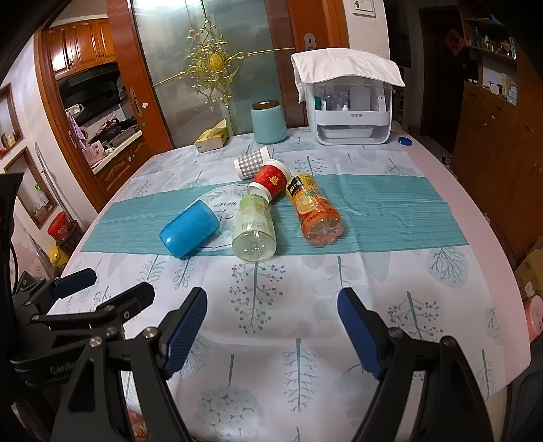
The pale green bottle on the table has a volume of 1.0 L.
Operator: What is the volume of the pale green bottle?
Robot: The pale green bottle has a volume of 1.0 L.
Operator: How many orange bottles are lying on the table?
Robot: Just one.
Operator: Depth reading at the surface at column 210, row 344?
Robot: I'd say 9.4 inches.
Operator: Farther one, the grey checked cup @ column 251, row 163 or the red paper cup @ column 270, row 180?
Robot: The grey checked cup lies farther out.
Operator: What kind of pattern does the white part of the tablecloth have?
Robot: Grey leafy plant sprigs.
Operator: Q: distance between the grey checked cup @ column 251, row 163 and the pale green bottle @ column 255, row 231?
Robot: 9.4 inches or so.
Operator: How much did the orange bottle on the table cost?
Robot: Can't tell from the photo.
